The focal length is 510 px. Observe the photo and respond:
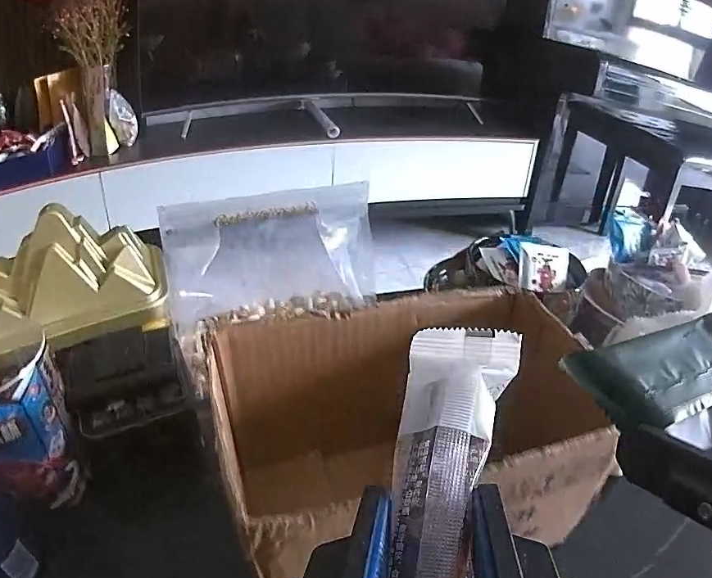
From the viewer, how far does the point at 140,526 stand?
13.59 inches

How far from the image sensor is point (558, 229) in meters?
1.838

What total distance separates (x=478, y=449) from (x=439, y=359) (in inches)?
1.15

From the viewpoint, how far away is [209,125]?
146.0 centimetres

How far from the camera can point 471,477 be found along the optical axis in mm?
110

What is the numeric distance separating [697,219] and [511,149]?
4.306 ft

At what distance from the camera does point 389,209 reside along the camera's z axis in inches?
59.99

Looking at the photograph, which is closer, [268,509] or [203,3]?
[268,509]

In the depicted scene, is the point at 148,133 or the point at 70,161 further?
the point at 148,133

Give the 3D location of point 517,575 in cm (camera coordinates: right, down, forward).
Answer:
(2.7, 4.9, 7.3)

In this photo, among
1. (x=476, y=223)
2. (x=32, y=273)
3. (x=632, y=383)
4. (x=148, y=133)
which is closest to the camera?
(x=632, y=383)

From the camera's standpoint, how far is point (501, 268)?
564 millimetres

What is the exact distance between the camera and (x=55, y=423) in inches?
13.01

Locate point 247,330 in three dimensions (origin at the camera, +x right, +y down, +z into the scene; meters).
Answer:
(-0.069, 0.025, 0.317)

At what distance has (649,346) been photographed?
0.467ft

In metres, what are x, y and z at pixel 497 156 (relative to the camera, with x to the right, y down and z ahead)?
(0.432, -0.429, 1.513)

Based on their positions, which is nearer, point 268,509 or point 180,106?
point 268,509

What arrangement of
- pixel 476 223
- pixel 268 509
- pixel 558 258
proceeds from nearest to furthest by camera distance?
pixel 268 509
pixel 558 258
pixel 476 223

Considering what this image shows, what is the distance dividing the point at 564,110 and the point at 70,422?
161.7 centimetres

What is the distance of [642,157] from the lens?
161.1 cm

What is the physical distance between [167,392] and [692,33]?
2.246 meters

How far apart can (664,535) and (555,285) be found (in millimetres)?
308

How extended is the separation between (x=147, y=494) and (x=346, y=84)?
1.476 meters
